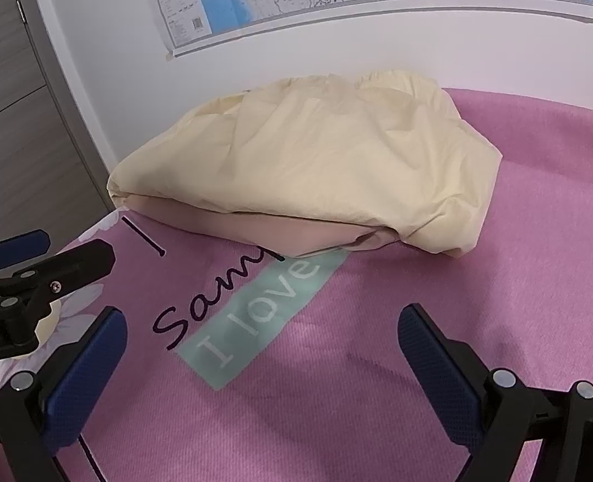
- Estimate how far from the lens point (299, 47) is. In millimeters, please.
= 411
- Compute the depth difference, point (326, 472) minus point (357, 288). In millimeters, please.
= -87
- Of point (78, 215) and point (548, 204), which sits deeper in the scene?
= point (78, 215)
